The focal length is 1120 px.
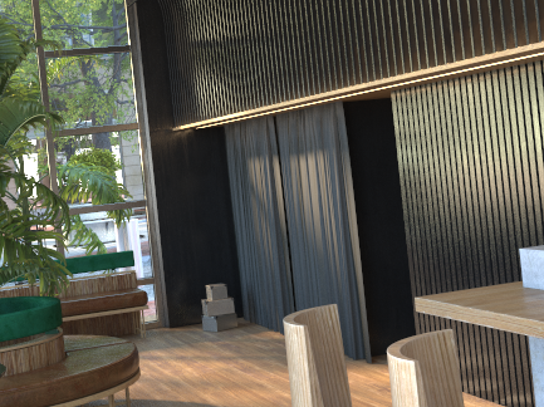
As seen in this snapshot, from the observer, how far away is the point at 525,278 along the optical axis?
14.5 ft

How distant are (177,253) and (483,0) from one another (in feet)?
21.2

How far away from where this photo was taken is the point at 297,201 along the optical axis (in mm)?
9756

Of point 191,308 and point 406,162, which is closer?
point 406,162

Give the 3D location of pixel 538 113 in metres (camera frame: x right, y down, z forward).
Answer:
(1.46, -0.50, 6.17)

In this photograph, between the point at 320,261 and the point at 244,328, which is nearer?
the point at 320,261

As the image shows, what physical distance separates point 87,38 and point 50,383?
18.4 feet

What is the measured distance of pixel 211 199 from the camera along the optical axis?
1168cm

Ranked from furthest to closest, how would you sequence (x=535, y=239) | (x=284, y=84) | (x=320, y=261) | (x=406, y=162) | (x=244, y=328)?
(x=244, y=328)
(x=320, y=261)
(x=284, y=84)
(x=406, y=162)
(x=535, y=239)

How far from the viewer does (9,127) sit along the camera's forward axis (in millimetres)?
7549

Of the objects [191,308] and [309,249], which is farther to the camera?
[191,308]

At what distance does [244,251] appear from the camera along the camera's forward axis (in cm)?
1130

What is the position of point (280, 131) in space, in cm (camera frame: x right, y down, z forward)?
(8, -65, 998)

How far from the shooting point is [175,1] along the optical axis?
1100cm

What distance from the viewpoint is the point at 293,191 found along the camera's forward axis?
32.1ft

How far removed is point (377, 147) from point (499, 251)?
2.36 metres

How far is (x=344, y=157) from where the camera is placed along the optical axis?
8.60 m

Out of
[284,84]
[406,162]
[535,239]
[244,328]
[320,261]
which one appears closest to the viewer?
[535,239]

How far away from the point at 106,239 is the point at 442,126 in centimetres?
524

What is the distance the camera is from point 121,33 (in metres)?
11.6

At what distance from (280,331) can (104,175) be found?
2.59 m

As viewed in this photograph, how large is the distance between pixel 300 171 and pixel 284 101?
1.21m

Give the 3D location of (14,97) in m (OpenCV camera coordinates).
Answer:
(-1.83, -0.76, 7.85)
